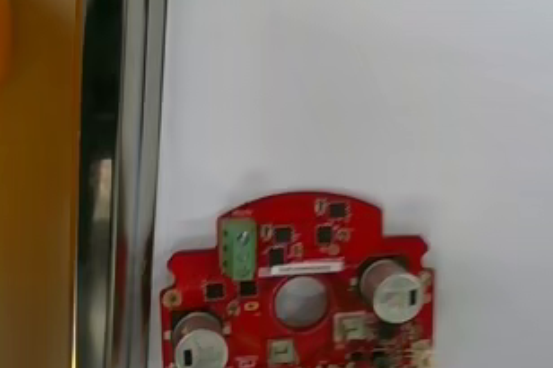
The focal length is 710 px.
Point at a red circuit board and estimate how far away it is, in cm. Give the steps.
Pixel: (272, 365)
Opposite edges: (162, 323), (431, 323)
Apparent size = 431 - 162 = 269 px
Real size ~ 9.1 cm
Depth = focal length * real size / apparent size = 710 * 9.1 / 269 = 24.0 cm
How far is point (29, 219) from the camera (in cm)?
21.5
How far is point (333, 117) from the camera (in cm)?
21.9
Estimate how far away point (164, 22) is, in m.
0.20
